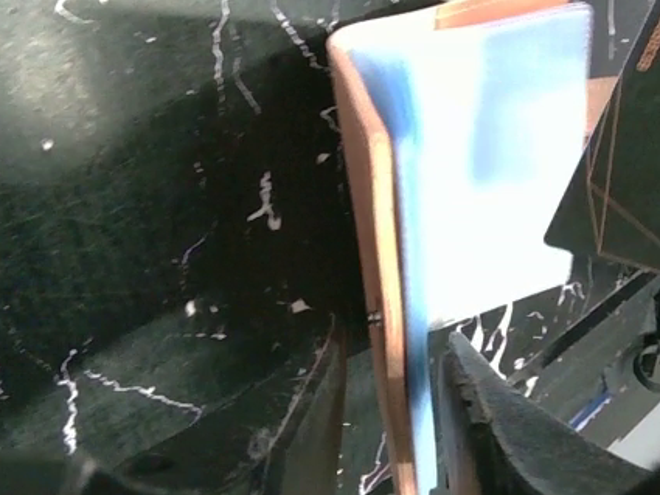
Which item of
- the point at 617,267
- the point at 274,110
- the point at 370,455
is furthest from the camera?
the point at 617,267

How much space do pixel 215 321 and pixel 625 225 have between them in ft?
0.36

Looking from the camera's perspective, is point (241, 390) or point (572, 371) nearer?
point (241, 390)

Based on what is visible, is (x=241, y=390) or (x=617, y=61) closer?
(x=241, y=390)

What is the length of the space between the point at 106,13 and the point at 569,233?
12.6 centimetres

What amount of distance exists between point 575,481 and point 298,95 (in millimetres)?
120

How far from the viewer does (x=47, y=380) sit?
0.15 metres

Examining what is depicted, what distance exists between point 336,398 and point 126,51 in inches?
3.16

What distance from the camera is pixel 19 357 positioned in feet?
0.47

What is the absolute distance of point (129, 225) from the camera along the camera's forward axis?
5.87 inches

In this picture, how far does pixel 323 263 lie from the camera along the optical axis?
7.50 inches

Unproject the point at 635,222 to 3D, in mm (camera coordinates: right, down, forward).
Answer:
(82, -7, 172)

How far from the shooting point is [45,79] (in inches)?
5.03

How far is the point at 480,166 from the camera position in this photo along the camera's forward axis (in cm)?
18.8

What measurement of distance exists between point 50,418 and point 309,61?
10.0cm

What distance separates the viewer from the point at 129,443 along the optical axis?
0.17 meters

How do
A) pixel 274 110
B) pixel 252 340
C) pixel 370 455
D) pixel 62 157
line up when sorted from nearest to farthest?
pixel 62 157, pixel 274 110, pixel 252 340, pixel 370 455

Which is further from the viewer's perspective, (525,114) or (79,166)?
(525,114)

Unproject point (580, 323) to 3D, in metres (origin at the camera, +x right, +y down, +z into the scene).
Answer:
(0.125, 0.038, 0.323)

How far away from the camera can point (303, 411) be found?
97 millimetres

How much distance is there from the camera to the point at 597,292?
0.32 m

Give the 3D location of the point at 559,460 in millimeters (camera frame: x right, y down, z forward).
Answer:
(27, 25, 74)

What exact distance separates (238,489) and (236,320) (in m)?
0.12
